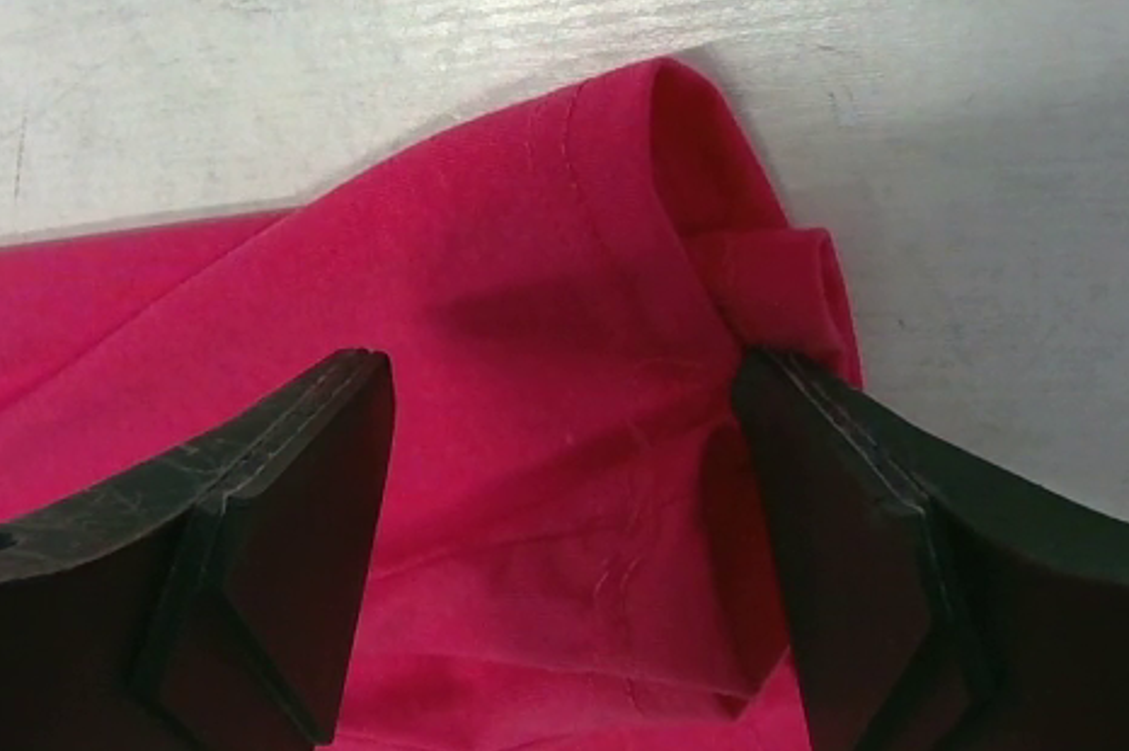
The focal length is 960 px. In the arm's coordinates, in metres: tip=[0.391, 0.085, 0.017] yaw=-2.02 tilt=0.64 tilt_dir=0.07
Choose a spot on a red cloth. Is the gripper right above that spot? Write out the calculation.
Red cloth: pixel (563, 267)
Going straight down, the gripper lands at: (564, 345)
Gap right in the picture ≈ 0.001 m
Gap up in the picture ≈ 0.015 m
Picture right, in the arm's axes = (cos(yaw), sin(yaw)) = (cos(-2.02), sin(-2.02)) = (-0.434, -0.901)
Picture up, in the arm's axes = (-sin(yaw), cos(yaw)) = (0.901, -0.434)
Move = gap right × picture right + gap up × picture up = 0.001 × (-0.434, -0.901) + 0.015 × (0.901, -0.434) = (0.013, -0.007) m
New position = tip + move = (0.391, 0.085) + (0.013, -0.007) = (0.404, 0.078) m
Distance to move = √(0.013² + (-0.007)²) = 0.015 m
Lined up (within 0.02 m)? 0.015 < 0.02, so yes
